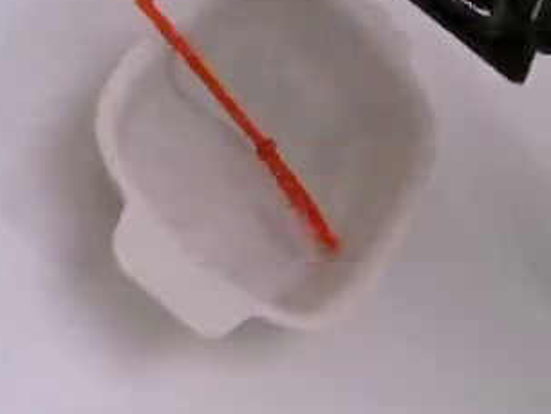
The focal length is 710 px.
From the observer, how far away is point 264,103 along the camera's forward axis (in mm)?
380

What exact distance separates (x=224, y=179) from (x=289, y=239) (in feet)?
0.144

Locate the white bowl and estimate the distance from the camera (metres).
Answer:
(140, 255), 0.261 metres

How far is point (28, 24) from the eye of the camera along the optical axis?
0.325 metres

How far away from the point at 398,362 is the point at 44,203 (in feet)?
0.626

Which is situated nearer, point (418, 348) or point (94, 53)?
point (94, 53)

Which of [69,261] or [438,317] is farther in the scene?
[438,317]

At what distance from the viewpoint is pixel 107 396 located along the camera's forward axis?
0.275m

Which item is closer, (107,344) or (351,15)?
(107,344)

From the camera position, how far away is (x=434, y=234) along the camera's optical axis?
0.418 m

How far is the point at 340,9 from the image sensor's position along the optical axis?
0.385 metres

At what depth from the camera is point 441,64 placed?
0.497 meters

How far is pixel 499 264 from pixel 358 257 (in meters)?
0.143

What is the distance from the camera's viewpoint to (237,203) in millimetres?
346

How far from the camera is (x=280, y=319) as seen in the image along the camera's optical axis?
28.0 cm

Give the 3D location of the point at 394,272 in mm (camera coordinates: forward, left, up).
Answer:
(387, -66, -36)

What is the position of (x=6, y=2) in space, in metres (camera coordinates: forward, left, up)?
(0.323, 0.120, 0.091)

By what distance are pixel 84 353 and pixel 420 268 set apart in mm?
200
